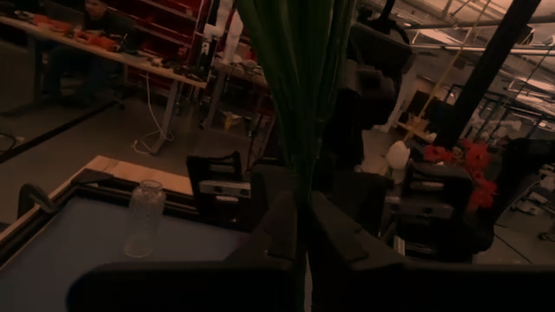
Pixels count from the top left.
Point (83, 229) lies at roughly 498 millimetres from the camera.
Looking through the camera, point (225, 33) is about 2364 millimetres away.
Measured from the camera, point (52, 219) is 492 millimetres away.
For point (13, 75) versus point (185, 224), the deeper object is point (13, 75).
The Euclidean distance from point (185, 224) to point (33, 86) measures 3100 millimetres.
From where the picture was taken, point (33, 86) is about 2663 millimetres away.
